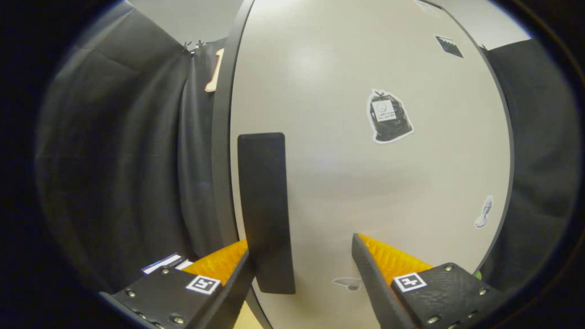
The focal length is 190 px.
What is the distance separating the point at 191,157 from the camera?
0.757m

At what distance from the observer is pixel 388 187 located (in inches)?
6.17

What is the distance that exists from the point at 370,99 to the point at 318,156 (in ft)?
0.281

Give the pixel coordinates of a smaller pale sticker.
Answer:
(484, 213)

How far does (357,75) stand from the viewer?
16.8cm

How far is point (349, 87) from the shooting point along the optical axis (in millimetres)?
168

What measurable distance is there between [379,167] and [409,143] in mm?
44

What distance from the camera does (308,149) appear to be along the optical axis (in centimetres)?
16.8

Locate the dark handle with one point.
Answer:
[266,211]

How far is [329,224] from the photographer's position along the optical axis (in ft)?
0.527

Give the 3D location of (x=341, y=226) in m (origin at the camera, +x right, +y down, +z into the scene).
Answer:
(0.044, 0.066, 0.159)

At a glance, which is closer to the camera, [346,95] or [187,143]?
[346,95]

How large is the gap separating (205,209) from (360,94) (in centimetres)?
79.1

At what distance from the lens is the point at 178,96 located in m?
0.771

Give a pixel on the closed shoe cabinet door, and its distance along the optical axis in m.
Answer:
[363,140], 0.163 m

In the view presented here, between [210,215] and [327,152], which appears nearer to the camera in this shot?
[327,152]

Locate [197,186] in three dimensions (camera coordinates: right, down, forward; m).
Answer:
(-0.420, 0.109, 0.745)

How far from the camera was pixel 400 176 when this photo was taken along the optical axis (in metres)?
0.156

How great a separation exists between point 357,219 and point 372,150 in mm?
76

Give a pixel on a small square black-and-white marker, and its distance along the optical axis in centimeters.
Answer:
(203, 285), 7.1 centimeters
